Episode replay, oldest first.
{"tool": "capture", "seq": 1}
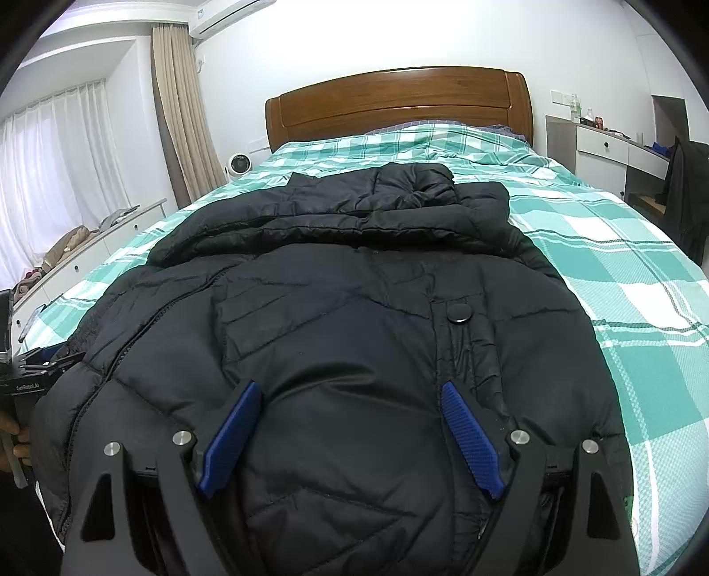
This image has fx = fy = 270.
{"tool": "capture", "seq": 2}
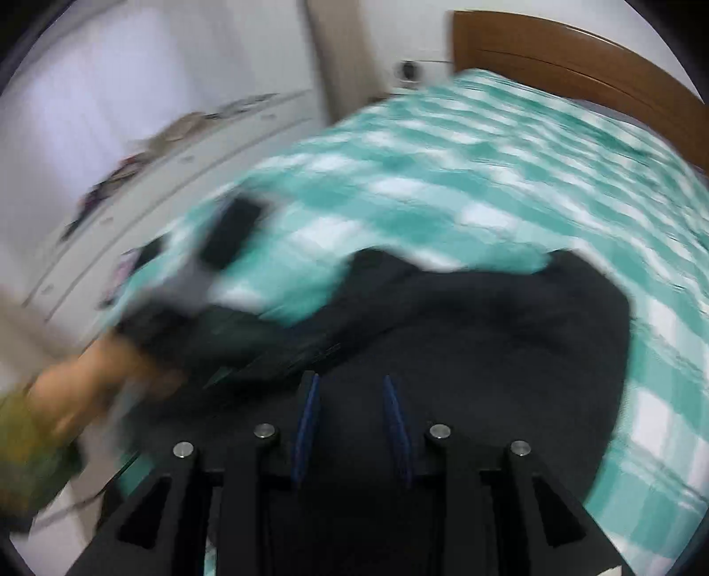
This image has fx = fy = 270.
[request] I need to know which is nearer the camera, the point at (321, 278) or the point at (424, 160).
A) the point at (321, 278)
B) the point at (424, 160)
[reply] A) the point at (321, 278)
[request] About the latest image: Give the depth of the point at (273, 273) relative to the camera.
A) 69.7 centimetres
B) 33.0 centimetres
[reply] B) 33.0 centimetres
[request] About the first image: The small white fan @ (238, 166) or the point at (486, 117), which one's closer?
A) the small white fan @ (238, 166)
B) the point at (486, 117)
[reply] B) the point at (486, 117)
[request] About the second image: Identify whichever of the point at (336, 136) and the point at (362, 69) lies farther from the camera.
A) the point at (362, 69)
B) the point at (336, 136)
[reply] A) the point at (362, 69)
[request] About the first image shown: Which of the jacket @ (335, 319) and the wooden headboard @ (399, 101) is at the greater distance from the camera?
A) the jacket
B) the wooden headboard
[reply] B) the wooden headboard
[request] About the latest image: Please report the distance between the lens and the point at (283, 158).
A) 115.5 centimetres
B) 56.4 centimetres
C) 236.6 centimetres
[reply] B) 56.4 centimetres
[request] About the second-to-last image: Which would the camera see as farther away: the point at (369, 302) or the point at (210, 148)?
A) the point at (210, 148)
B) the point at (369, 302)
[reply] A) the point at (210, 148)
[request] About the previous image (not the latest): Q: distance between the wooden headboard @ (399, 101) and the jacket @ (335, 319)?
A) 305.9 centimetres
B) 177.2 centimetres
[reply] B) 177.2 centimetres
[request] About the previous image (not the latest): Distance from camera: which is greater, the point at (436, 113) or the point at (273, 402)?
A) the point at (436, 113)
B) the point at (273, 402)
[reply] A) the point at (436, 113)
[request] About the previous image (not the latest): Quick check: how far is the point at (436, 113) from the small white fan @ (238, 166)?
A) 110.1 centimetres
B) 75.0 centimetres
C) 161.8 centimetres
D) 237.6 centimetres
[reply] C) 161.8 centimetres
